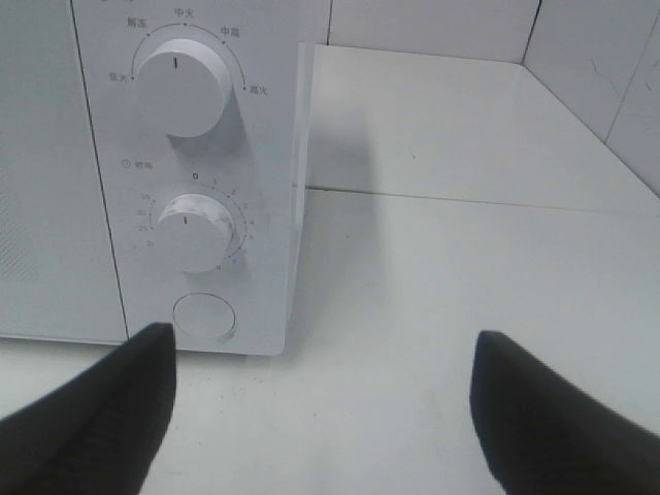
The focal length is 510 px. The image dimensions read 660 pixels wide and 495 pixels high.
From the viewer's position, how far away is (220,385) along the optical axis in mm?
314

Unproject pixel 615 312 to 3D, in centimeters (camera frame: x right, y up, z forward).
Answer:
(22.1, -6.6, 40.4)

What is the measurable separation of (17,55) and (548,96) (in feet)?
2.735

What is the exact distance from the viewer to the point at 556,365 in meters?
0.350

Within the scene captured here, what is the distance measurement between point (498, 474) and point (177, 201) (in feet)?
0.633

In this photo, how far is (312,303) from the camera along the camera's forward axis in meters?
0.381

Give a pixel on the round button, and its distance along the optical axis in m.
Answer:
[204,318], 0.299 m

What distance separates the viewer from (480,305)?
0.397 metres

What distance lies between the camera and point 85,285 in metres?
0.287

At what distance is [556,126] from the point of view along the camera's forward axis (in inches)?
29.41

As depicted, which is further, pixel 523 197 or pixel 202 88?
pixel 523 197

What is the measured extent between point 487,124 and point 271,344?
537 millimetres

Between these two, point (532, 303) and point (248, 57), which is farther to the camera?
point (532, 303)

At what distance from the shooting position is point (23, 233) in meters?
0.267

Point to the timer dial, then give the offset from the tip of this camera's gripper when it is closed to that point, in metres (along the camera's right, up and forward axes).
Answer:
(191, 229), offset (-0.067, 0.031, 0.128)

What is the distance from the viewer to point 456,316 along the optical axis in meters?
0.384

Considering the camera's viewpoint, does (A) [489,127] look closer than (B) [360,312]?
No

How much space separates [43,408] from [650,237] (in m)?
0.558

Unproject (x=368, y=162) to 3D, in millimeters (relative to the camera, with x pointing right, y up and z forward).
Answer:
(44, 76, 593)
